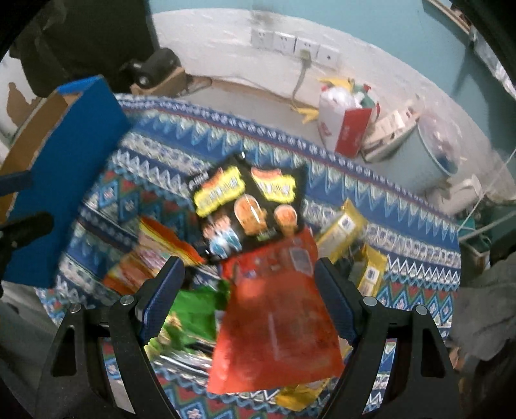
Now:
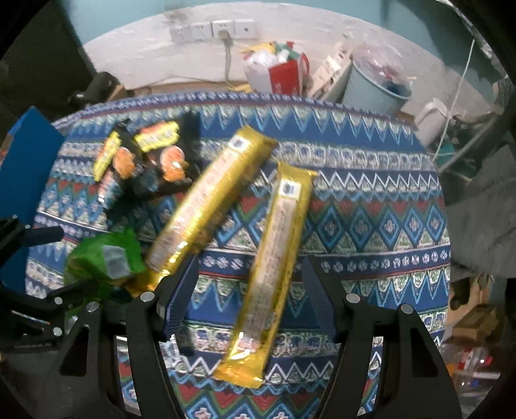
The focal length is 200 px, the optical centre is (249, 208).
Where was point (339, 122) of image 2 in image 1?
[413, 214]
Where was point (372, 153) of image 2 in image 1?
[425, 245]
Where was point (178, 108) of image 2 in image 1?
[286, 152]
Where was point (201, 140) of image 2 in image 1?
[305, 198]
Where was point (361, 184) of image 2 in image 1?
[410, 271]
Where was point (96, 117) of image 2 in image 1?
[180, 117]
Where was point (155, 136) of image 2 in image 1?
[269, 185]
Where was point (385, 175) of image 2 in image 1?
[427, 266]
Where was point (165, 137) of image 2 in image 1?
[281, 192]
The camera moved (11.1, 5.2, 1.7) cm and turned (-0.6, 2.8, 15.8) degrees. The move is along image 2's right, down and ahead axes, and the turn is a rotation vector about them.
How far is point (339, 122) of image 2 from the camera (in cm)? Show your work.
Match in image 1: (413, 214)
Lens distortion: too large to triangulate
Depth by eye: about 21.7 cm
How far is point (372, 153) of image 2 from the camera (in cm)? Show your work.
Match in image 1: (425, 245)
Lens distortion: too large to triangulate
Depth by eye: about 21.3 cm
